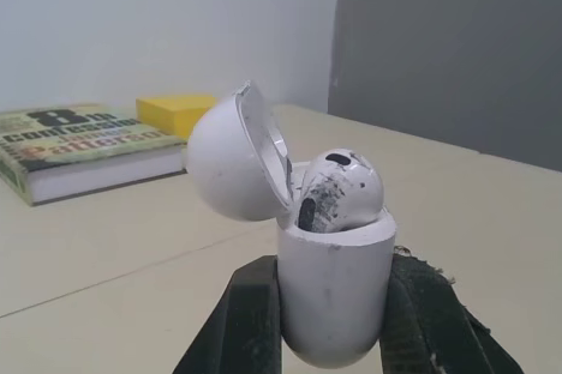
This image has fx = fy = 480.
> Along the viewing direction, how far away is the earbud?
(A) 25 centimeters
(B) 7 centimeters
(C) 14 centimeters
B
